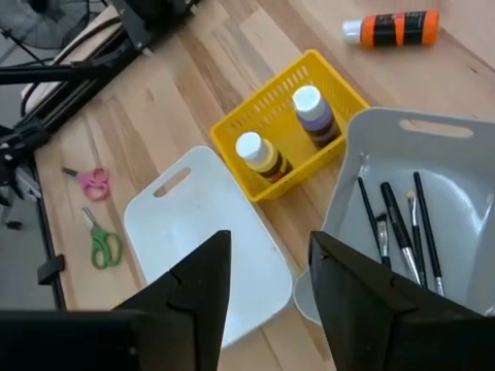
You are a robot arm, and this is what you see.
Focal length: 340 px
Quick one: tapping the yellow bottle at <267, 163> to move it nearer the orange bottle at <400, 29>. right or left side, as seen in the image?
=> left
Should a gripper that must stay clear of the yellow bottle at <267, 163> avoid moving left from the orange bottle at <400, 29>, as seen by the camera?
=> yes
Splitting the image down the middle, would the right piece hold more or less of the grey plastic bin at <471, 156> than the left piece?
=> more
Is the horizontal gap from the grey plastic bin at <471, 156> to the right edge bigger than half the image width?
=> no
